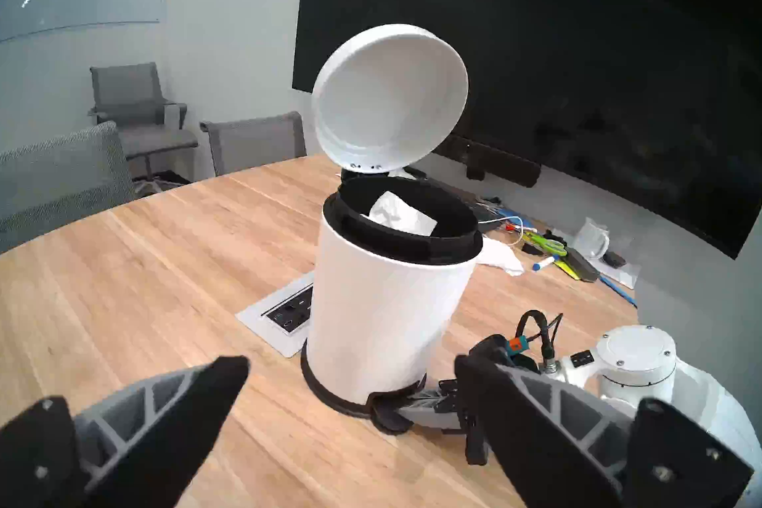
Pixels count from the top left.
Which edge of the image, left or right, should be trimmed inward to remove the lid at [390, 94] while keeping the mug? left
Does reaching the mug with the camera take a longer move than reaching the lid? yes
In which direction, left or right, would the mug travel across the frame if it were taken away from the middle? right
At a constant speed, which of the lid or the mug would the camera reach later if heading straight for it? the mug
